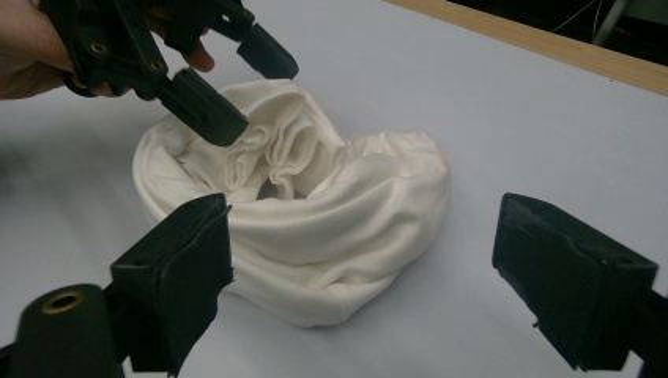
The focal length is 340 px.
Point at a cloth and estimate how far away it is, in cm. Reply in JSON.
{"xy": [315, 213], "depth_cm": 16.0}
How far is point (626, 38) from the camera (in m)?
1.559
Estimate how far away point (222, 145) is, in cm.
17.4
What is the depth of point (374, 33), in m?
0.392
